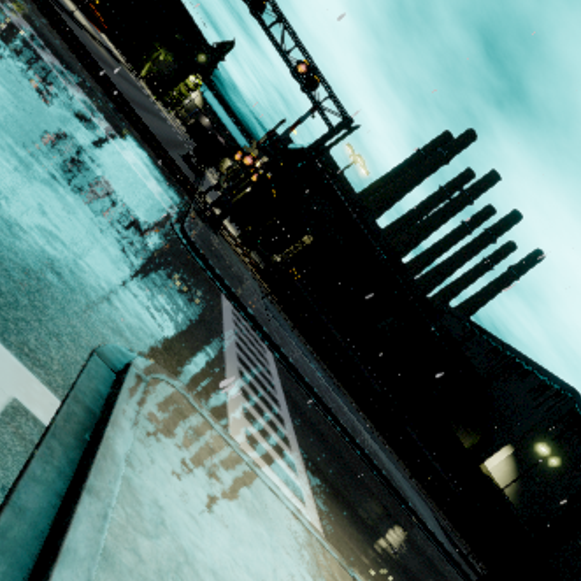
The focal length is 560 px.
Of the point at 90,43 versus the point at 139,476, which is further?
the point at 90,43

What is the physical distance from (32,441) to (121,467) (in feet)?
2.64

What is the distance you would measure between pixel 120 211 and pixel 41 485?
10.4 m

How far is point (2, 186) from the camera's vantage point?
8.35 metres

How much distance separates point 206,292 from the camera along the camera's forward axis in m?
16.9

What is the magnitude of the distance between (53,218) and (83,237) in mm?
759

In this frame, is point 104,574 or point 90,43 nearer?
point 104,574

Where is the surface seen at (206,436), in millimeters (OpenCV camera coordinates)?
(-1143, 2017, 7802)

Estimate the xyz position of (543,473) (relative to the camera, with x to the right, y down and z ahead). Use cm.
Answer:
(2420, 1746, 5170)

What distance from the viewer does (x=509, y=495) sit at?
51833 mm

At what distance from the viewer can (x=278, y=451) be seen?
38.4 ft

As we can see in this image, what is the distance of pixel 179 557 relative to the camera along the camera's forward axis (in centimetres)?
511

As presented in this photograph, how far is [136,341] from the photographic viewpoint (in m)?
8.79

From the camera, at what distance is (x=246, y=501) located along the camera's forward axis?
7.46 m

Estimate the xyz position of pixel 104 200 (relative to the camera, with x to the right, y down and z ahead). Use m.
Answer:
(-4.24, -2.05, 13.32)

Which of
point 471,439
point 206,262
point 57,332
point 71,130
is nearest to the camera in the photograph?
point 57,332

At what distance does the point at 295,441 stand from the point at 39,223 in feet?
26.4

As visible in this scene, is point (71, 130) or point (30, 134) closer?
point (30, 134)

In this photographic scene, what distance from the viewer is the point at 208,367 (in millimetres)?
11379

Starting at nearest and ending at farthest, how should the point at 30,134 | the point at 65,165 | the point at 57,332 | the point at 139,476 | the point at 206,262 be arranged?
the point at 139,476, the point at 57,332, the point at 30,134, the point at 65,165, the point at 206,262

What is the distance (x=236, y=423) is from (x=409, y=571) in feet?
27.9

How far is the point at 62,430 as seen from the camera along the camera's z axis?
5267 mm

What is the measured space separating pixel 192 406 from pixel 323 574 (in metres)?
3.14
